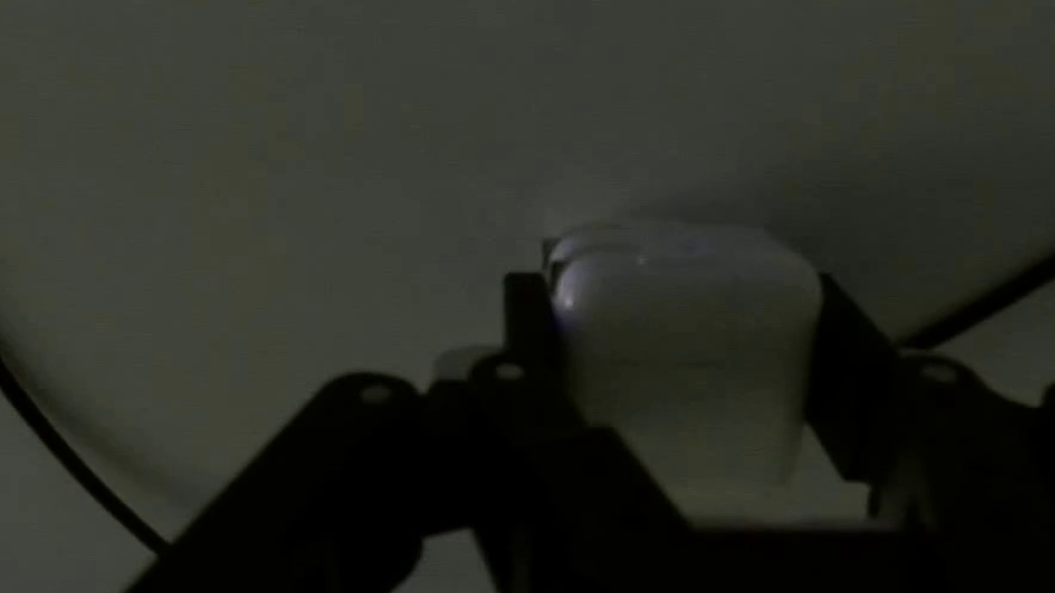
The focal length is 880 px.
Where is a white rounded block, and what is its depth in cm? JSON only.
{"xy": [689, 359], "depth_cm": 14.7}
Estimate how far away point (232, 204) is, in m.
0.181
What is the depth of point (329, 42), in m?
0.167
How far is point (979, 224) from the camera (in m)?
0.180
